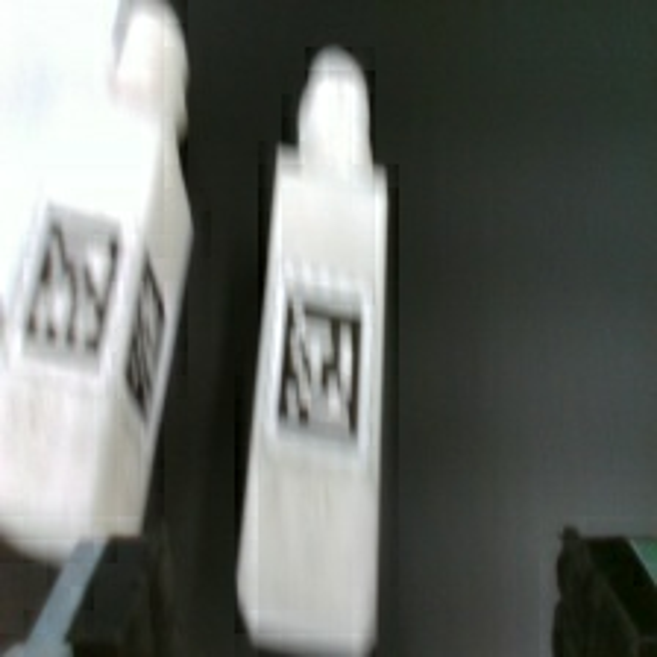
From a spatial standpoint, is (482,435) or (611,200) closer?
(482,435)

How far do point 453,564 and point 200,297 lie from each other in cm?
8.9

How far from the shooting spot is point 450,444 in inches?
5.55

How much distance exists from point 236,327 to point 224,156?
0.120 ft

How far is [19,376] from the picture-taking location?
0.356 feet

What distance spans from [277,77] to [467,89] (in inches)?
2.78

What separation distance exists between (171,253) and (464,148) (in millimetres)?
102

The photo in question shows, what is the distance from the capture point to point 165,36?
142 mm

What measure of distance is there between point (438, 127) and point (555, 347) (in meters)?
0.058

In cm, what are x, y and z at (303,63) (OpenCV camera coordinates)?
(-1.1, -5.4, 17.1)

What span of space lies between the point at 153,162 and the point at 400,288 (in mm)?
78

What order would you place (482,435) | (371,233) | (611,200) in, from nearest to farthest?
(371,233) < (482,435) < (611,200)

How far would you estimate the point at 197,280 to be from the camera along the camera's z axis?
0.487 feet

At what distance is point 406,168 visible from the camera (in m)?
0.163

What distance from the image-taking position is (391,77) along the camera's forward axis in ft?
0.564

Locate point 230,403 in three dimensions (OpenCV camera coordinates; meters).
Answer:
(-0.031, 0.014, 0.140)

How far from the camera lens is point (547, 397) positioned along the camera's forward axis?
0.480 ft

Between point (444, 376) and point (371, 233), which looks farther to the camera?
point (444, 376)

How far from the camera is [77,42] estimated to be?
16.5 cm

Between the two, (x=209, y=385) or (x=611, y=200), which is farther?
(x=611, y=200)

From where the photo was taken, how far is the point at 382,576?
0.130 metres

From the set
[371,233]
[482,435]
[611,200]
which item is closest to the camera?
[371,233]

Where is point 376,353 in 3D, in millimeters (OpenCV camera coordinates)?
(11, 4, 115)
